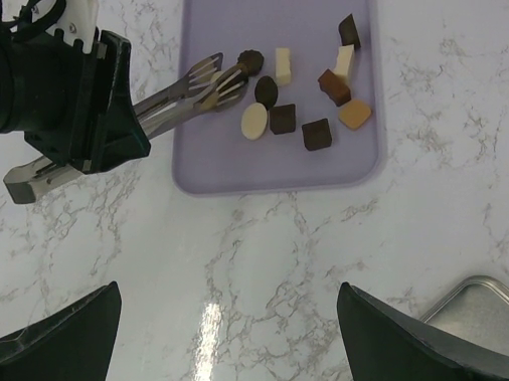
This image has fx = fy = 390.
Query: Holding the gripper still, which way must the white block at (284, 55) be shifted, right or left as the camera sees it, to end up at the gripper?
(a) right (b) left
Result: b
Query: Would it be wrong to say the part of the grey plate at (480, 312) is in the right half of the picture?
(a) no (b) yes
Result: a
